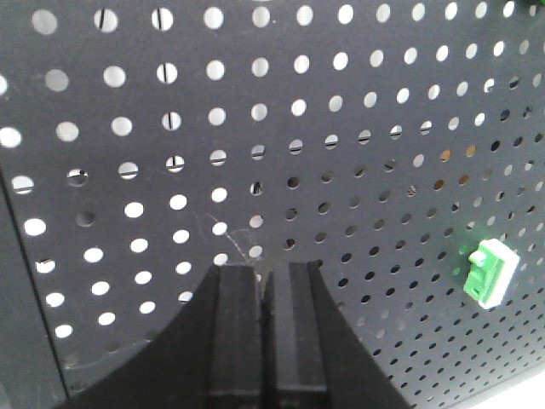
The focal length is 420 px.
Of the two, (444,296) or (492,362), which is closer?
(444,296)

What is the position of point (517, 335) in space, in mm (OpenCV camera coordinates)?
(201, 118, 333)

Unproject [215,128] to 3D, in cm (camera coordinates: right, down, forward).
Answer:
(-1.8, -2.2, 15.7)

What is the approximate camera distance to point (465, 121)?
201mm

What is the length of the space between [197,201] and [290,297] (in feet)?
0.277

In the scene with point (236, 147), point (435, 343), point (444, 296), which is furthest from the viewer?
point (435, 343)

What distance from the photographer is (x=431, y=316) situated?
268mm

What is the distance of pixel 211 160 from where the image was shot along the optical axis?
0.534 ft

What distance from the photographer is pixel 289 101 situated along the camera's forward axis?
0.163 metres

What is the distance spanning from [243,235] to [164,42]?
0.086 m

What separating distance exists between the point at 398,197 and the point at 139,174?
4.90 inches

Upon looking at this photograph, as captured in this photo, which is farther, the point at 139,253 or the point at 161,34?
the point at 139,253

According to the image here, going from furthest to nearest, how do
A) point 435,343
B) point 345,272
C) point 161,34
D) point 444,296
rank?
point 435,343 > point 444,296 > point 345,272 > point 161,34

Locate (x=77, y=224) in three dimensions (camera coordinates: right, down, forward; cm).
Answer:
(-6.8, 1.4, 15.5)

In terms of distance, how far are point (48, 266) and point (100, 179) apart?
0.040 metres

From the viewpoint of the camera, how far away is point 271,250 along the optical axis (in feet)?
0.630

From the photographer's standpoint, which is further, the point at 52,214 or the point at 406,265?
the point at 406,265

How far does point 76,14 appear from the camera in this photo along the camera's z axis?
128 millimetres

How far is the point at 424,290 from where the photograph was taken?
25.1 centimetres

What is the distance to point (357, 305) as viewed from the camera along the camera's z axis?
0.232 metres

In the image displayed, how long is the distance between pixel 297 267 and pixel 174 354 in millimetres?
42

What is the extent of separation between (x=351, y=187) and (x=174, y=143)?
8.4 centimetres

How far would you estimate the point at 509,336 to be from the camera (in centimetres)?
32.8
